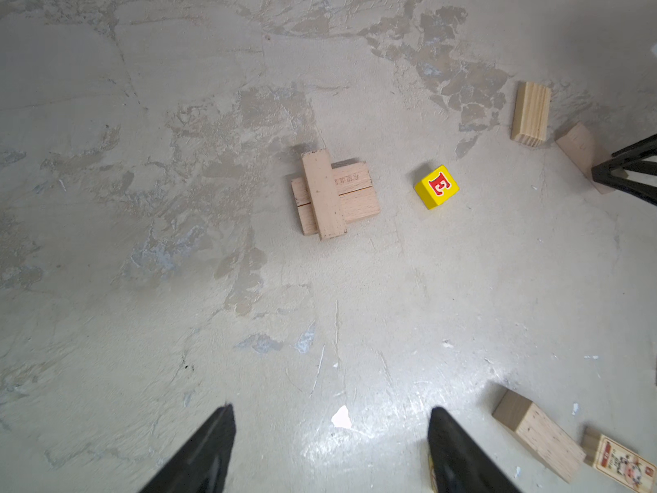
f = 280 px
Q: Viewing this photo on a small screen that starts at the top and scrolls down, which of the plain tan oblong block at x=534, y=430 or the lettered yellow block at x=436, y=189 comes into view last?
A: the plain tan oblong block
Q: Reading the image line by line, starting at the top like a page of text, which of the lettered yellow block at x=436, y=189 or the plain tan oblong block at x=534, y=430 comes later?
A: the plain tan oblong block
